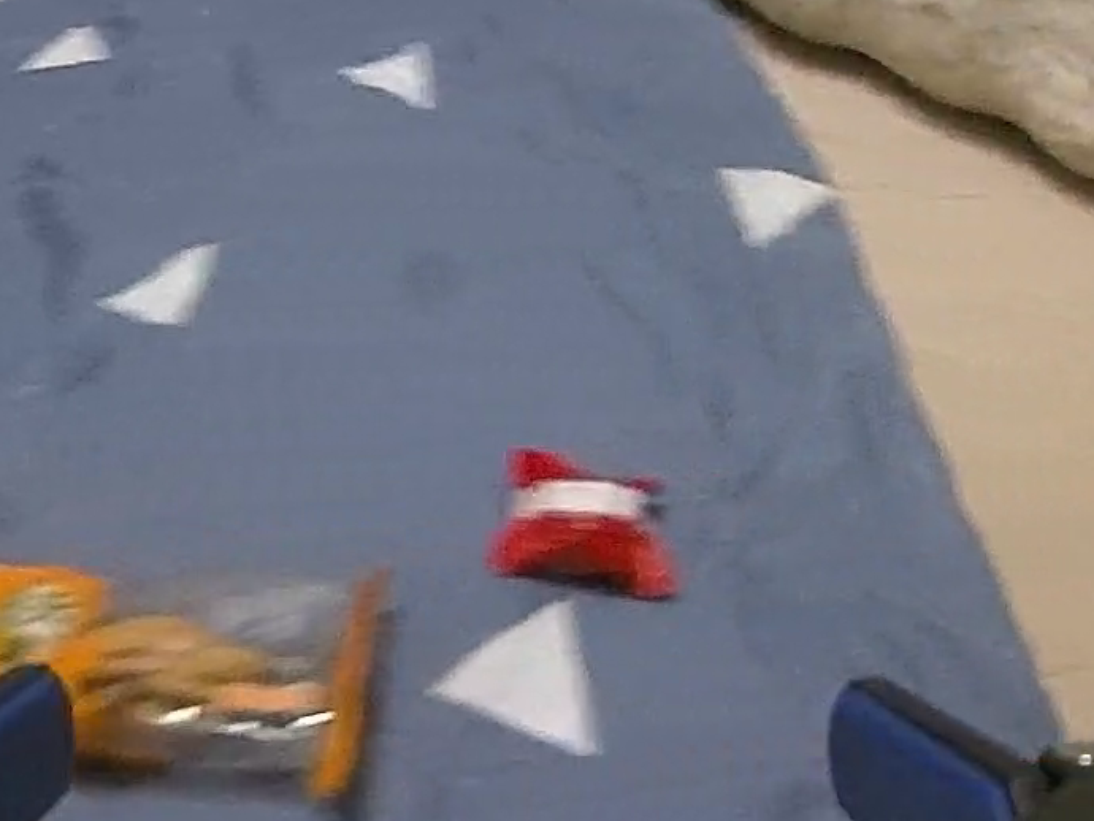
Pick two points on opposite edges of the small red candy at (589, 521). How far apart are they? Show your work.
Actual span ≈ 2.6 cm
Edges: (580, 579), (598, 474)
Span in pixels = √((598 - 580)² + (579 - 474)²) = 107 px
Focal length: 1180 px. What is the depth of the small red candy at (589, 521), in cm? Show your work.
Distance from the camera = focal length · actual span / span in pixels = 1180 · 2.6 / 107 = 28.7 cm
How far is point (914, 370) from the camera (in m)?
0.34
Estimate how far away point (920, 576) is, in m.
0.28
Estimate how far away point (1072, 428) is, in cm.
32.3
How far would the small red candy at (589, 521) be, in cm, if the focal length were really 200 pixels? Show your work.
Distance from the camera = focal length · actual span / span in pixels = 200 · 2.6 / 107 = 4.9 cm
